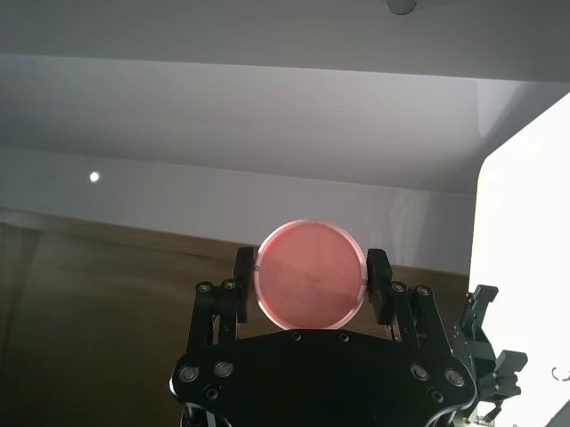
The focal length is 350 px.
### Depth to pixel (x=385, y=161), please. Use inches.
It's roughly 35.0in from the lens.

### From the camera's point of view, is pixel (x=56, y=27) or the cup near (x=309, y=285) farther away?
Pixel (x=56, y=27), it's more distant.

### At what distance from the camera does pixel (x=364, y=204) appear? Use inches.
Depth: 41.1in.

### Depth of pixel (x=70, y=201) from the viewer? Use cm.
Estimated at 124.4cm.

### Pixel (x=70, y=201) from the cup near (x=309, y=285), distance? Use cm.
It's about 134.0cm.

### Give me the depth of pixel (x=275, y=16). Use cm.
Its depth is about 64.7cm.

